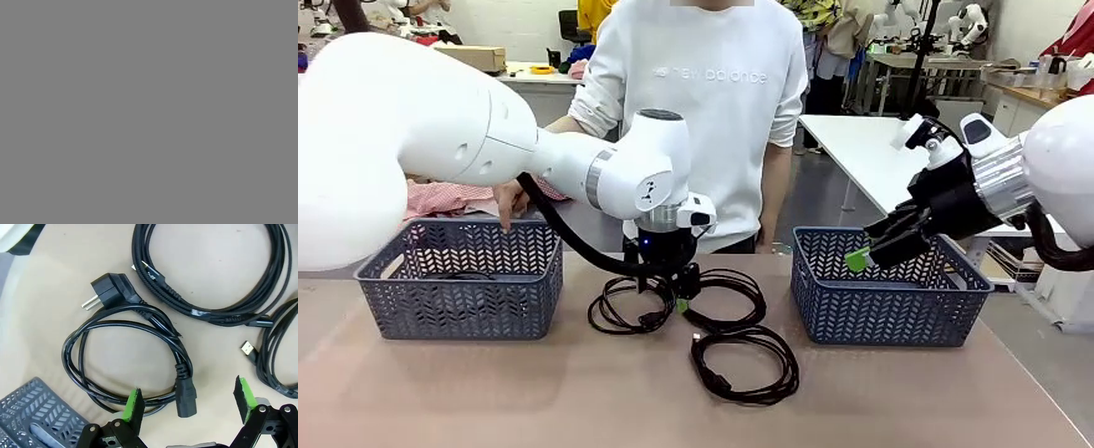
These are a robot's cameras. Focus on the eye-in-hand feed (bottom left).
The distance between the lens and point column 62, row 430 is 214 mm.
In this image, the depth of point column 123, row 416 is roughly 105 mm.
The estimated distance from point column 104, row 315 to the plug at column 113, row 290 is 25 mm.
Point column 47, row 377 is more remote from the camera than point column 267, row 258 by 110 mm.
